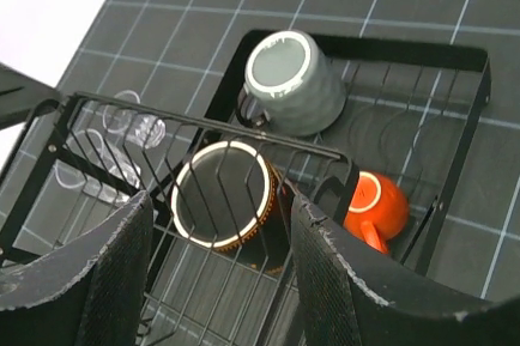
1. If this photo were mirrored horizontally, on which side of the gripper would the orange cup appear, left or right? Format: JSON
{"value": "left"}
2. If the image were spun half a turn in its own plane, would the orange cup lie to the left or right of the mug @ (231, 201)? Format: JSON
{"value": "left"}
